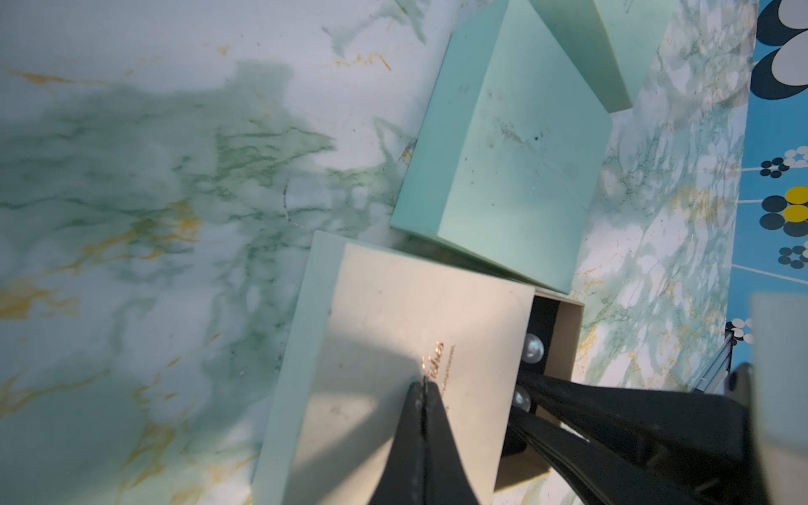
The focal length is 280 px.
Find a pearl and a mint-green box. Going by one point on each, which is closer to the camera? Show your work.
Pearl: pixel (534, 346), depth ≈ 14.2 cm
Mint-green box: pixel (503, 172), depth ≈ 10.9 cm
Compare the depths: 10.9 < 14.2
Closer: mint-green box
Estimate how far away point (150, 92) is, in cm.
7.9
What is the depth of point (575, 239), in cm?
14.3
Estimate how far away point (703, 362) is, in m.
0.466
